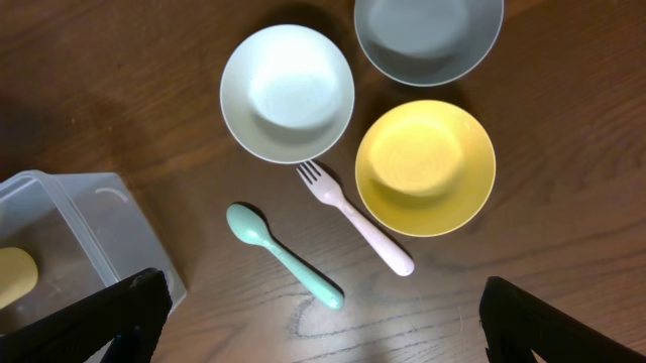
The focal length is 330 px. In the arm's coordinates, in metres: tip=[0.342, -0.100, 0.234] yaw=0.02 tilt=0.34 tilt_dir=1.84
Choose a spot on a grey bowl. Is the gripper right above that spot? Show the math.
Grey bowl: at (427, 38)
Spot straight below the gripper: (342, 192)
Offset right in the picture ≈ 0.079 m
Offset up in the picture ≈ 0.149 m
Picture right, in the arm's axes = (cos(yaw), sin(yaw)) = (cos(0.02), sin(0.02)) = (1.000, 0.020)
Picture up, in the arm's axes = (-sin(yaw), cos(yaw)) = (-0.020, 1.000)
Move = offset right · picture right + offset up · picture up = 0.079 · (1.000, 0.020) + 0.149 · (-0.020, 1.000) = (0.076, 0.151) m
Goal = tip + move = (0.342, -0.100) + (0.076, 0.151) = (0.418, 0.051) m
Length of the move = √(0.076² + 0.151²) = 0.169 m
Lined up (within 0.02 m)? 0.169 ≥ 0.02, so no
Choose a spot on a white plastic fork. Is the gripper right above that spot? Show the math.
White plastic fork: at (321, 185)
Spot straight below the gripper: (342, 192)
Offset right in the picture ≈ -0.021 m
Offset up in the picture ≈ 0.007 m
Picture right, in the arm's axes = (cos(yaw), sin(yaw)) = (cos(0.02), sin(0.02)) = (1.000, 0.020)
Picture up, in the arm's axes = (-sin(yaw), cos(yaw)) = (-0.020, 1.000)
Move = offset right · picture right + offset up · picture up = -0.021 · (1.000, 0.020) + 0.007 · (-0.020, 1.000) = (-0.021, 0.007) m
Goal = tip + move = (0.342, -0.100) + (-0.021, 0.007) = (0.321, -0.093) m
Length of the move = √((-0.021)² + 0.007²) = 0.022 m
Lined up (within 0.02 m)? 0.022 ≥ 0.02, so no
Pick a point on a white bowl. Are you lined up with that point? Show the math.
White bowl: at (288, 85)
Spot straight below the gripper: (342, 192)
Offset right in the picture ≈ -0.056 m
Offset up in the picture ≈ 0.107 m
Picture right, in the arm's axes = (cos(yaw), sin(yaw)) = (cos(0.02), sin(0.02)) = (1.000, 0.020)
Picture up, in the arm's axes = (-sin(yaw), cos(yaw)) = (-0.020, 1.000)
Move = offset right · picture right + offset up · picture up = -0.056 · (1.000, 0.020) + 0.107 · (-0.020, 1.000) = (-0.058, 0.106) m
Goal = tip + move = (0.342, -0.100) + (-0.058, 0.106) = (0.284, 0.006) m
Length of the move = √((-0.058)² + 0.106²) = 0.121 m
Lined up (within 0.02 m)? 0.121 ≥ 0.02, so no
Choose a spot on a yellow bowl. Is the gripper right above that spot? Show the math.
Yellow bowl: at (425, 156)
Spot straight below the gripper: (342, 192)
Offset right in the picture ≈ 0.082 m
Offset up in the picture ≈ 0.036 m
Picture right, in the arm's axes = (cos(yaw), sin(yaw)) = (cos(0.02), sin(0.02)) = (1.000, 0.020)
Picture up, in the arm's axes = (-sin(yaw), cos(yaw)) = (-0.020, 1.000)
Move = offset right · picture right + offset up · picture up = 0.082 · (1.000, 0.020) + 0.036 · (-0.020, 1.000) = (0.081, 0.038) m
Goal = tip + move = (0.342, -0.100) + (0.081, 0.038) = (0.423, -0.062) m
Length of the move = √(0.081² + 0.038²) = 0.089 m
Lined up (within 0.02 m)? 0.089 ≥ 0.02, so no
